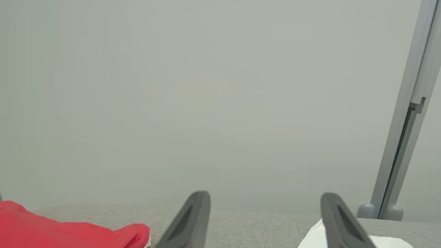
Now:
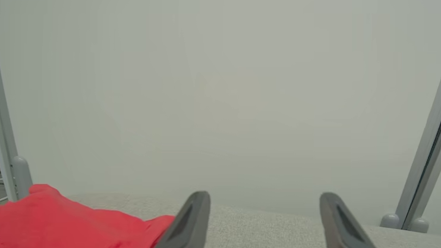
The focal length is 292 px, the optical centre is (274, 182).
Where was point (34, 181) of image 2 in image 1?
[2, 197]
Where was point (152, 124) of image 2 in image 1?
[121, 130]
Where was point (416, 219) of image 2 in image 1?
[391, 207]
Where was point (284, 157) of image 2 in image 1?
[258, 155]
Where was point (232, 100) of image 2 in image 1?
[201, 101]
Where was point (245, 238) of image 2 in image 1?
[218, 240]
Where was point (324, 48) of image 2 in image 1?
[290, 44]
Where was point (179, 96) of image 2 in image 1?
[146, 99]
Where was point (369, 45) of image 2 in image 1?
[334, 39]
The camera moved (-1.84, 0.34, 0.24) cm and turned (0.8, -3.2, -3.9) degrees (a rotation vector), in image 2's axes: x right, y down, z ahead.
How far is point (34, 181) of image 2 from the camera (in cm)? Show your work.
Match in image 1: (2, 197)
Lens distortion: too large to triangulate
Depth: about 77.3 cm
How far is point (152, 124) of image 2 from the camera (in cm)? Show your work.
Match in image 1: (121, 130)
Lens distortion: small
With the camera's turn undone = (121, 130) rotated by (-0.8, 3.2, 3.9) degrees = (145, 126)
Disparity in x = 145 - 152 = -7 px, too small to triangulate
Depth: about 67.3 cm
